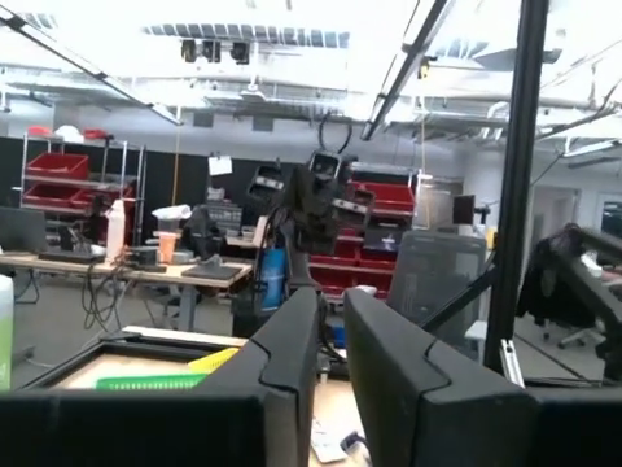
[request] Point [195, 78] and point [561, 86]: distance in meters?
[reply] approx 3.9m
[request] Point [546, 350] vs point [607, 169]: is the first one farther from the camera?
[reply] no
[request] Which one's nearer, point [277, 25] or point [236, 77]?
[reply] Point [277, 25] is the nearer one.
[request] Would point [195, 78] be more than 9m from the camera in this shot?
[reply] no
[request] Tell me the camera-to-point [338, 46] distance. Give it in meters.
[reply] Looks like 4.1m.
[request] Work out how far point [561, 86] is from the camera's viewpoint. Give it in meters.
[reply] Somewhere near 4.3m.
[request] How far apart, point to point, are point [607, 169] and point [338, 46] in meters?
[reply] It's about 3.4m.
